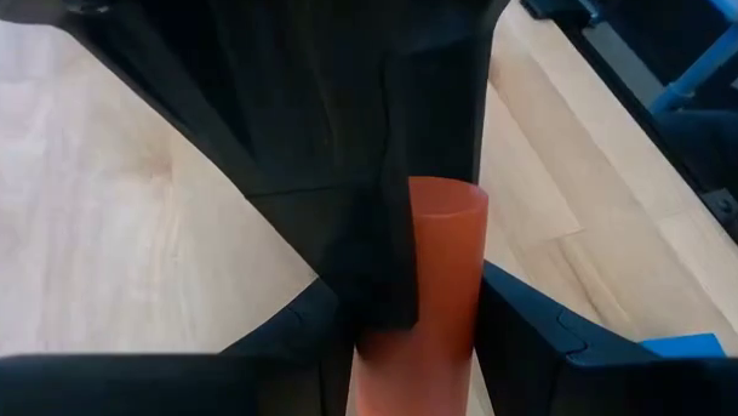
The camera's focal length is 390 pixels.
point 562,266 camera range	18.5cm
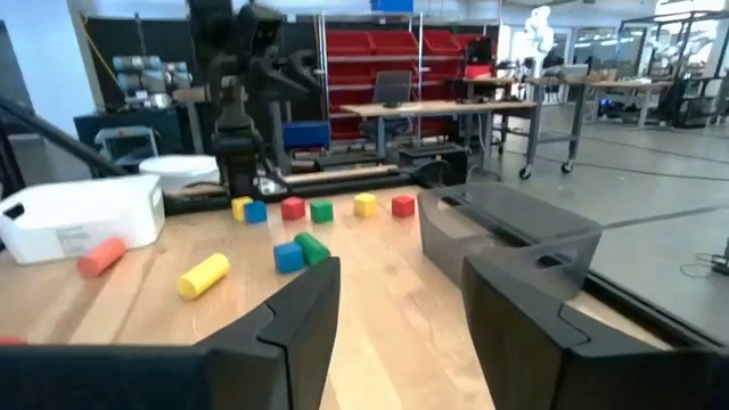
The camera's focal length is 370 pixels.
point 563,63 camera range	421.2cm
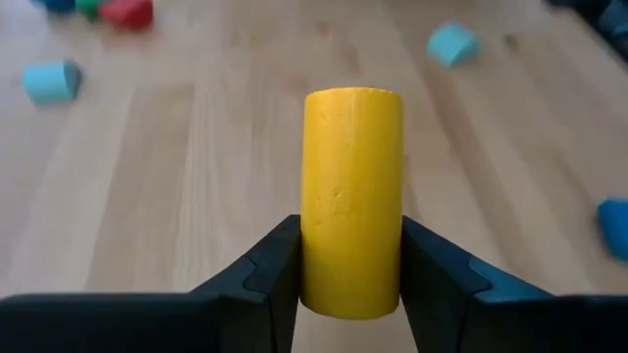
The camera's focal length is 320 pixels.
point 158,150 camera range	22.4cm
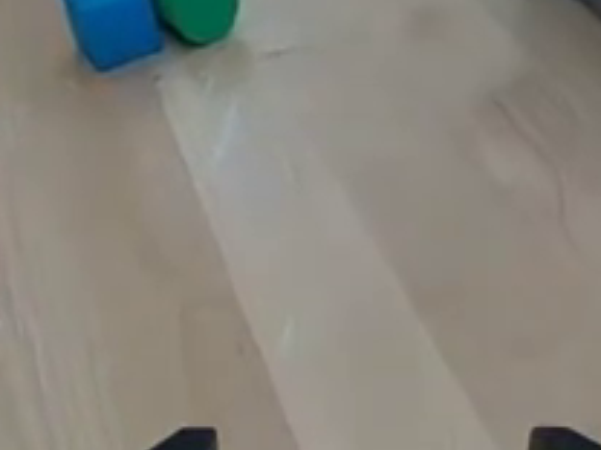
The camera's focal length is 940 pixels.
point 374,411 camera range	24.6cm
